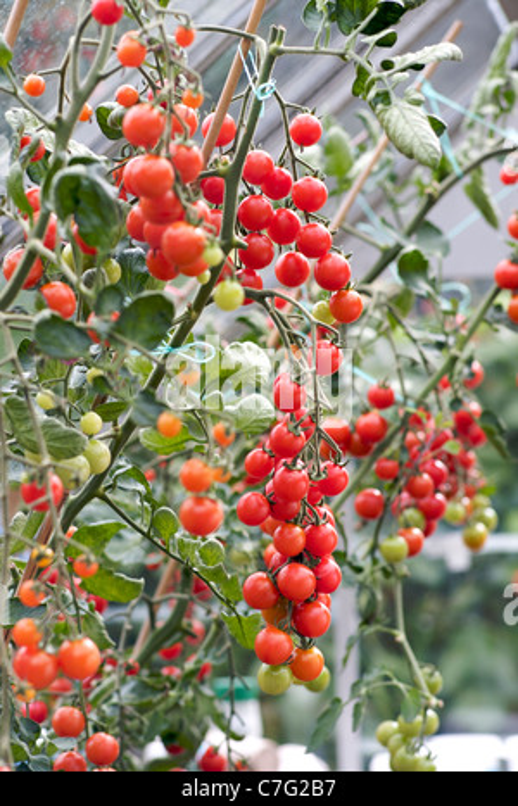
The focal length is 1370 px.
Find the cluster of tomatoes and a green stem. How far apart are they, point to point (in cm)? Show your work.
Cluster of tomatoes: pixel (292, 542), depth ≈ 94.3 cm
Green stem: pixel (201, 294), depth ≈ 93.7 cm
Difference across the image ≈ 18.1 cm
Depth difference = 94.3 - 93.7 = 0.6 cm
Distance = √(difference across the image² + depth difference²) = √(18.1² + 0.6²) = 18.1 cm
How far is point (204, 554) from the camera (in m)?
1.034
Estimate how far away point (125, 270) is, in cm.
97.6
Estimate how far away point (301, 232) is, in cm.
95.5
